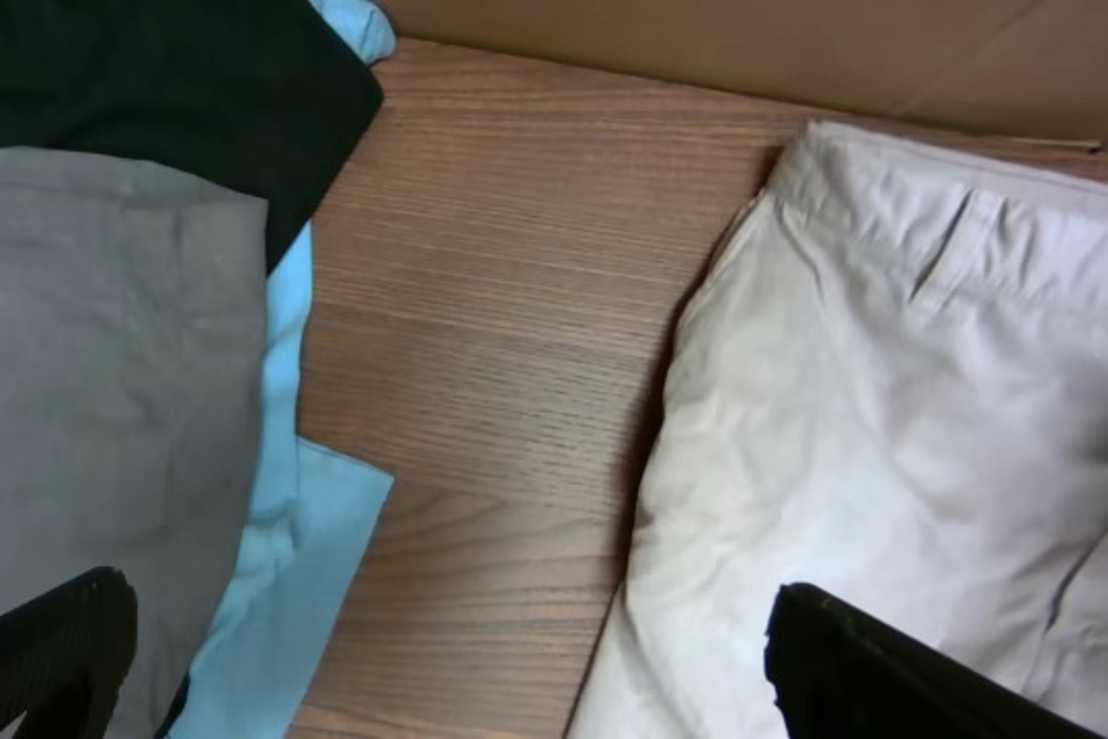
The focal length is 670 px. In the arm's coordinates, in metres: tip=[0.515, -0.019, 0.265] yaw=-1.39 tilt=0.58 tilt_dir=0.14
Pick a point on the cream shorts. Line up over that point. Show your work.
Cream shorts: at (879, 469)
Spot straight below the gripper: (439, 495)
Error right in the image ≈ 0.236 m
Error up in the image ≈ 0.018 m
Image right, in the arm's axes = (cos(yaw), sin(yaw)) = (cos(-1.39), sin(-1.39)) = (0.180, -0.984)
Image up, in the arm's axes = (-sin(yaw), cos(yaw)) = (0.984, 0.180)
Move = error right × image right + error up × image up = 0.236 × (0.180, -0.984) + 0.018 × (0.984, 0.180) = (0.060, -0.229) m
New position = tip + move = (0.515, -0.019) + (0.060, -0.229) = (0.575, -0.248) m
Length of the move = √(0.060² + (-0.229)²) = 0.237 m
Lined up already (within 0.02 m)? 0.237 ≥ 0.02, so no
